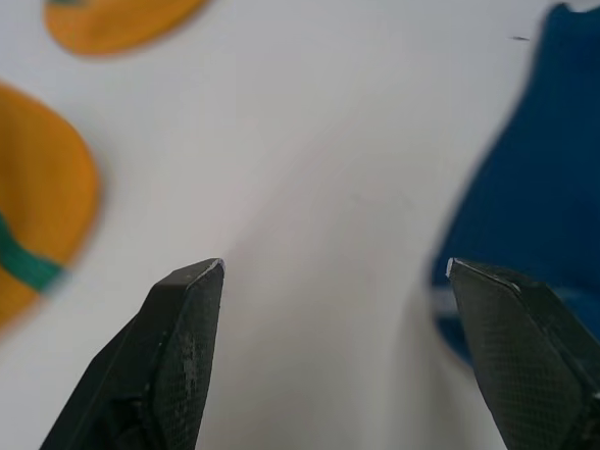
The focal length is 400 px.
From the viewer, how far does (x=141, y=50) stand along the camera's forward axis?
0.19 metres

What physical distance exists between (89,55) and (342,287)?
0.16 meters

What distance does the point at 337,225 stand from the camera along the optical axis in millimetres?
137

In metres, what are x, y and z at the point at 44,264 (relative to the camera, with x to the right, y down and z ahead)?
(-0.081, 0.013, 0.127)

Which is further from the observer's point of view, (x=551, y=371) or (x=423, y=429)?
(x=423, y=429)

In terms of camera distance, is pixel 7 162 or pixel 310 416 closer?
pixel 310 416

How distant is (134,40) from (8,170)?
0.290 ft

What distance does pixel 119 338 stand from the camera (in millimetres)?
65

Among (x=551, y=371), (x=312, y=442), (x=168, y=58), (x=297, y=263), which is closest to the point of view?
(x=551, y=371)

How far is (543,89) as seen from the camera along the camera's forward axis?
0.17 m

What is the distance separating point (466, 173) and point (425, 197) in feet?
0.06

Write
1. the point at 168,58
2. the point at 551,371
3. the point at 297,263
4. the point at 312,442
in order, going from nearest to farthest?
the point at 551,371 < the point at 312,442 < the point at 297,263 < the point at 168,58

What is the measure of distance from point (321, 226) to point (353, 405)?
2.24 inches

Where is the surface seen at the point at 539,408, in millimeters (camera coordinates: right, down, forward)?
(39, 30, 65)

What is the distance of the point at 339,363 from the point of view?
113 millimetres

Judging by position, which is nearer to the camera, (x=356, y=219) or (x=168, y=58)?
(x=356, y=219)

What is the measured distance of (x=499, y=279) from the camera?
0.261ft

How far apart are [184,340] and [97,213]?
9.1cm

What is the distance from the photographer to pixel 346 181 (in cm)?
14.6

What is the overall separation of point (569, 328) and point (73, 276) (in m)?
0.13

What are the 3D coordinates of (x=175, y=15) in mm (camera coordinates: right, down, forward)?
(-60, -101, 195)

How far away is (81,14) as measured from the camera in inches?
7.68

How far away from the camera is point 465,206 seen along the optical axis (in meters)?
0.14
